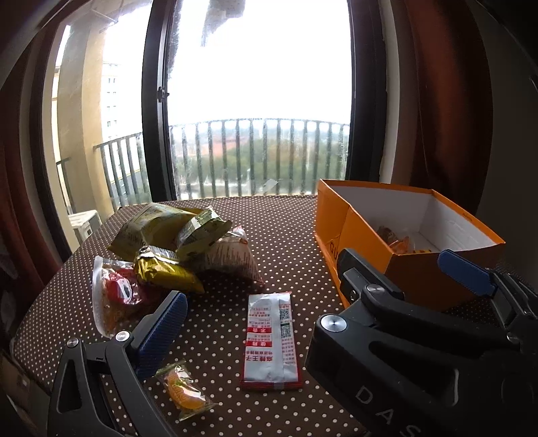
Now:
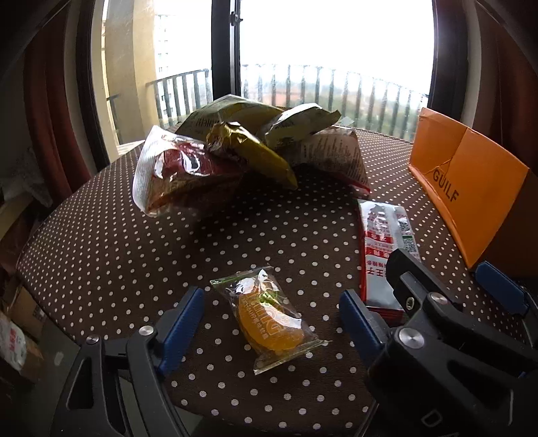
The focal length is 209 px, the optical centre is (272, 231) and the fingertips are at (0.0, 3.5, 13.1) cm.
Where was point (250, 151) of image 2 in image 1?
[161, 280]
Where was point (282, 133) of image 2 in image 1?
[187, 249]
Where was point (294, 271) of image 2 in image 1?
[201, 361]
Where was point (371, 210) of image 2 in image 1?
[257, 306]
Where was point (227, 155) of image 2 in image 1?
[147, 283]
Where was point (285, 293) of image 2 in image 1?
[195, 376]
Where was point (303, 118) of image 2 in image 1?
[202, 232]
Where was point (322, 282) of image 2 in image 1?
[218, 367]
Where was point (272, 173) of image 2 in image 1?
[182, 288]
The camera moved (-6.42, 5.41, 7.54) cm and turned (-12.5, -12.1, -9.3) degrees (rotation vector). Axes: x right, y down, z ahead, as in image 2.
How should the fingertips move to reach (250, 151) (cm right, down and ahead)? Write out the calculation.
In image 1: (161, 280)
Lens distortion: too large to triangulate
Depth by eye ≈ 15.8 cm
Right of the camera ≈ -1.8 cm
Down from the camera ≈ -6.4 cm
Offset = (right, down, depth) - fingertips = (-1.8, -6.4, 15.8) - (0.0, 3.5, 13.1) = (-1.8, -9.9, 2.7) cm
Between the fingers? no
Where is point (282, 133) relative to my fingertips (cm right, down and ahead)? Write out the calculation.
In image 1: (187, 249)
Lens distortion: too large to triangulate
Depth by eye ≈ 20.3 cm
Right of the camera ≈ 1.1 cm
Down from the camera ≈ -10.4 cm
Offset = (right, down, depth) - fingertips = (1.1, -10.4, 20.3) - (0.0, 3.5, 13.1) = (1.1, -13.9, 7.2) cm
Between the fingers? no
